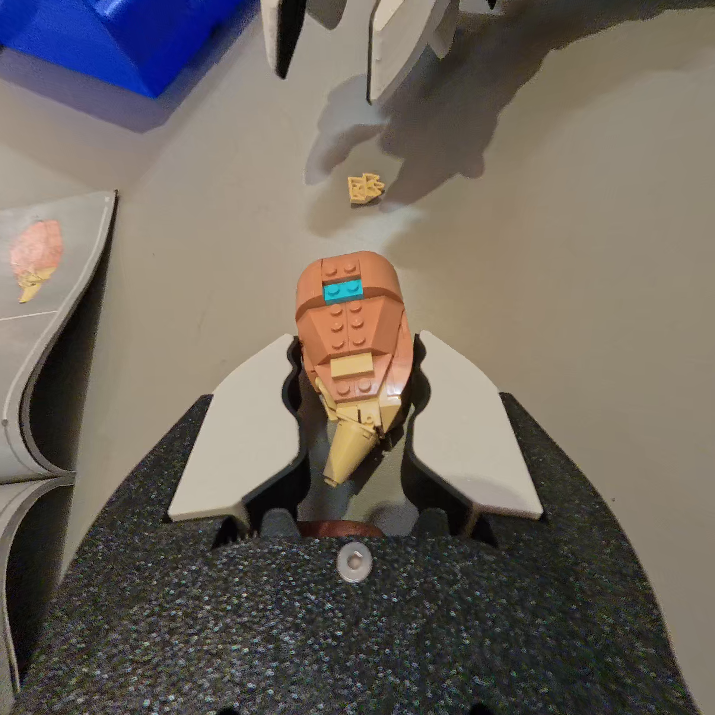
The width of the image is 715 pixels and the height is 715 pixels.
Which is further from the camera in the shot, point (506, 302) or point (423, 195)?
point (423, 195)

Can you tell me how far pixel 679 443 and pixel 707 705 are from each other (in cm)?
8.8

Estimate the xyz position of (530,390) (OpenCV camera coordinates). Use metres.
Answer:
(0.080, 0.015, 0.139)

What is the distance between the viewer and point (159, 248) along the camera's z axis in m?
0.185

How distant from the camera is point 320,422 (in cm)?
14.6

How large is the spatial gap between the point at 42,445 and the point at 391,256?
0.692 ft

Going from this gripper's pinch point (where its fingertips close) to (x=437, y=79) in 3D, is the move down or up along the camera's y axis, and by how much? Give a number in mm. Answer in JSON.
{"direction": "up", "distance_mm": 172}

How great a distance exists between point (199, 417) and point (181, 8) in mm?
280

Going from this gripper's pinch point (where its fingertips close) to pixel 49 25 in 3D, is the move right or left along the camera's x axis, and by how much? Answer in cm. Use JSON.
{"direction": "left", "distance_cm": 20.3}

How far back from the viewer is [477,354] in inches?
5.73

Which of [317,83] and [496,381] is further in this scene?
[317,83]

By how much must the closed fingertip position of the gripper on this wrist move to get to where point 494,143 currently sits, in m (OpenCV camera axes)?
(0.082, -0.117, 0.033)

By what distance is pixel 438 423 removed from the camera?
0.267ft

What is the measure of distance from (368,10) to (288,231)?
19.4 cm

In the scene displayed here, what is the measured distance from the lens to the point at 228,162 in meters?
0.198

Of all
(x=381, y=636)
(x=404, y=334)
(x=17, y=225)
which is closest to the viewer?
(x=381, y=636)

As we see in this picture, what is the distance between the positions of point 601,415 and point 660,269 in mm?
81

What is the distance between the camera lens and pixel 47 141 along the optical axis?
22.3cm

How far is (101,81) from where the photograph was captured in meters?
0.235

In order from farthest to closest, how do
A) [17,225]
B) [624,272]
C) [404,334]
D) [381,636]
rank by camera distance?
[17,225] → [624,272] → [404,334] → [381,636]

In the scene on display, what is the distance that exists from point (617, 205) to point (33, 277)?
332 mm

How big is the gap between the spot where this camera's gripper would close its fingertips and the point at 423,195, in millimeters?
97

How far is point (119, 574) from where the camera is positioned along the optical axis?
52 mm

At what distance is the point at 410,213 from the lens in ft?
0.562

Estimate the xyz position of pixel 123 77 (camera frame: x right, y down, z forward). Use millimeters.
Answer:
(-167, -199, 214)

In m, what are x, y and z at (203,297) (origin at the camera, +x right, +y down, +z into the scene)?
(-0.088, -0.034, 0.172)
